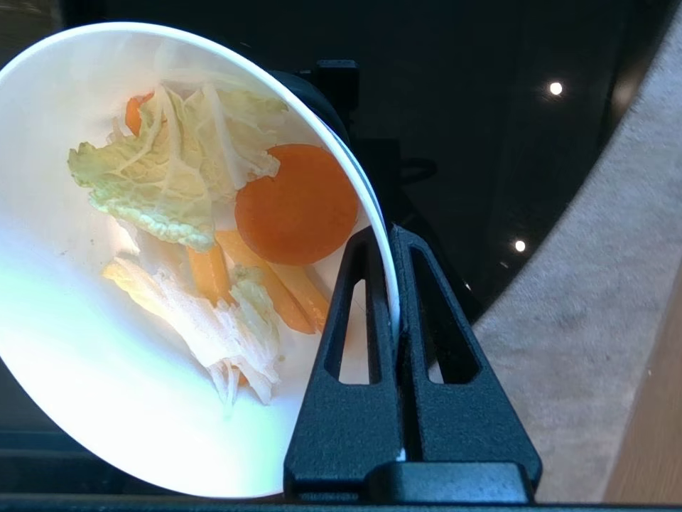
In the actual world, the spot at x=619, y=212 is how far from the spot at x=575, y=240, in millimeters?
76 millimeters
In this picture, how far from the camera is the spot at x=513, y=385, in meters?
0.790 meters
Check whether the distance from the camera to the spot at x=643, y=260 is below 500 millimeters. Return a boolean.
False
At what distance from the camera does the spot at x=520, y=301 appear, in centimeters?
73.6 centimeters
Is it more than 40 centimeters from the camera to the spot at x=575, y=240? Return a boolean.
True
